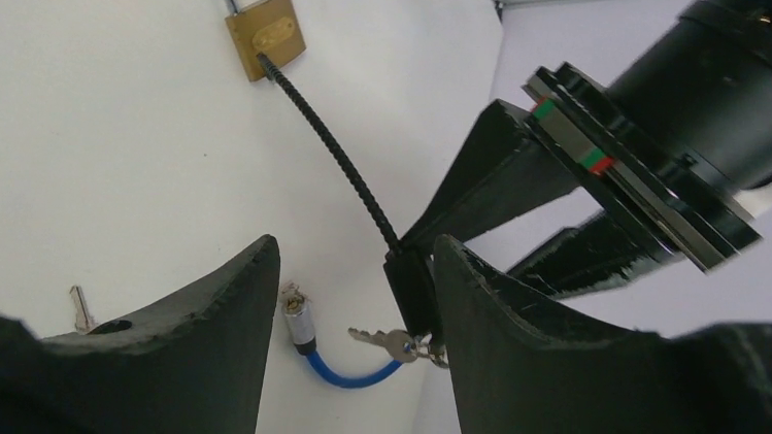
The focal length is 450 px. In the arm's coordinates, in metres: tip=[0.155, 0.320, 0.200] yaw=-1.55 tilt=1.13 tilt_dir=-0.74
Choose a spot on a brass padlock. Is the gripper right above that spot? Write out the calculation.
Brass padlock: at (263, 24)
Where the gripper would land: (84, 188)
Offset right in the image ≈ 0.132 m
Offset up in the image ≈ 0.109 m
Image right, in the arm's axes = (cos(yaw), sin(yaw)) = (cos(-1.55), sin(-1.55)) = (0.021, -1.000)
Image up, in the arm's axes = (-sin(yaw), cos(yaw)) = (1.000, 0.021)
Move = offset right * image right + offset up * image up = 0.132 * (0.021, -1.000) + 0.109 * (1.000, 0.021) = (0.112, -0.130) m
New position = tip + move = (0.155, 0.320) + (0.112, -0.130) = (0.267, 0.190) m
Length of the move = sqrt(0.112^2 + (-0.130)^2) = 0.172 m
Lined up (within 0.02 m)? 0.172 >= 0.02, so no
